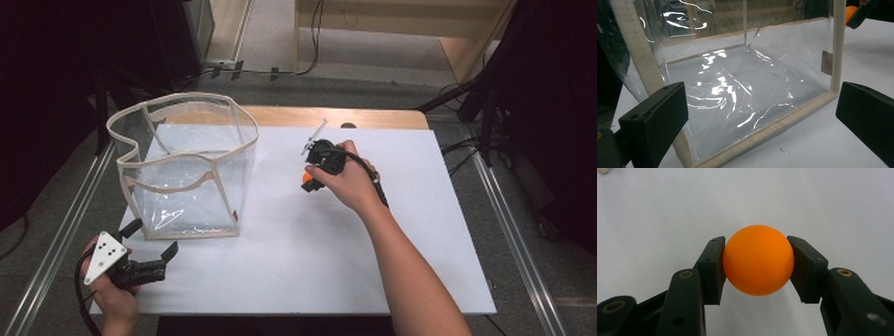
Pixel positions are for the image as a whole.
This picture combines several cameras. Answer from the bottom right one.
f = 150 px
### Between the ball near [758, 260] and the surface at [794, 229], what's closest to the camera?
ball near [758, 260]

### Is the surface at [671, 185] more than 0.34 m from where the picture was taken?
nope

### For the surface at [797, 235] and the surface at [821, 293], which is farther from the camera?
surface at [797, 235]

